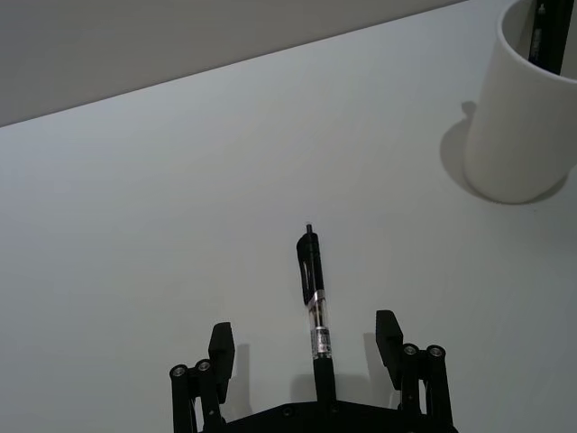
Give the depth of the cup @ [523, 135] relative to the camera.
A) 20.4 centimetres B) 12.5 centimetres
A) 20.4 centimetres
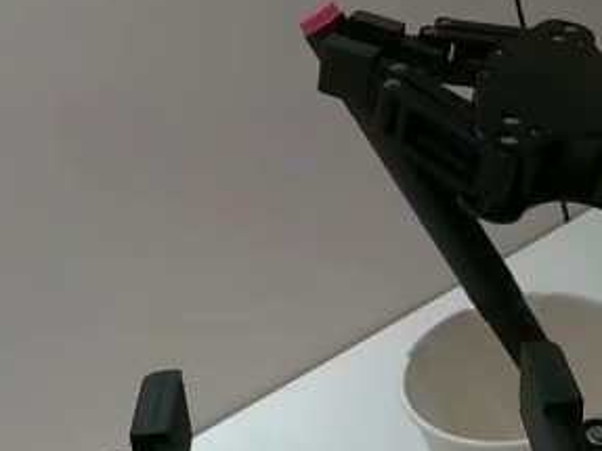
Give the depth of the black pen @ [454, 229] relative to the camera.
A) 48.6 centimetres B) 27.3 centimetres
B) 27.3 centimetres
